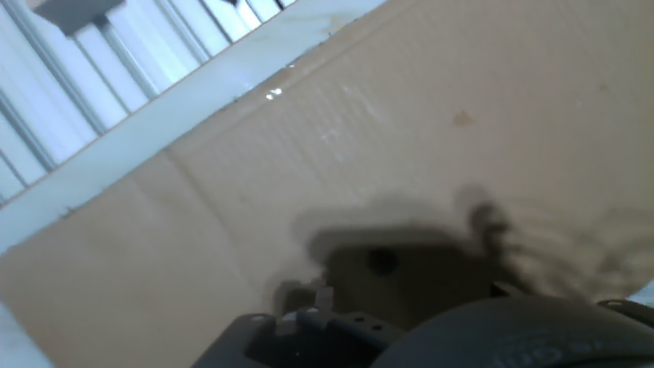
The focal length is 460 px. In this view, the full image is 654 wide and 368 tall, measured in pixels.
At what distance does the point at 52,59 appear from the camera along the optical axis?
1.088 ft

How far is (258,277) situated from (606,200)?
0.876ft

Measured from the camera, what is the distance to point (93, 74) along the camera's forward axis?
334mm

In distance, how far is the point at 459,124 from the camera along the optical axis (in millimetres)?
342

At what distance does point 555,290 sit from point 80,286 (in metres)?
0.34

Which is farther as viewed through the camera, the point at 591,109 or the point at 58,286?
the point at 591,109

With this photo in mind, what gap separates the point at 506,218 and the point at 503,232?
1.1 centimetres

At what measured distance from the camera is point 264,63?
1.104 feet

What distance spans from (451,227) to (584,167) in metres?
0.11

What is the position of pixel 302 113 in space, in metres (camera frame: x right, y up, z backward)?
(-0.022, 0.052, -0.336)

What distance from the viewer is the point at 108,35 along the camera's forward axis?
33.4 cm

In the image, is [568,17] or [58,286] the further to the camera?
[568,17]

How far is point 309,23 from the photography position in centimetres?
33.9

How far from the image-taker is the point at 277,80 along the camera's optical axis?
1.100 ft

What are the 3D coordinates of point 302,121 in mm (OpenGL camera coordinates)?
(-22, 47, -336)

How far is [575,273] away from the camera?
350 mm

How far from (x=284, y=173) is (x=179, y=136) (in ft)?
0.26

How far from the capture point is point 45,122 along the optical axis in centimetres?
33.2

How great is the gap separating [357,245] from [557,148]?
0.17m

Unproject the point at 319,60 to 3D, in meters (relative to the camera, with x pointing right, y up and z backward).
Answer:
(-0.010, 0.091, -0.337)

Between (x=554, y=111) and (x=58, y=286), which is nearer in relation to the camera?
(x=58, y=286)
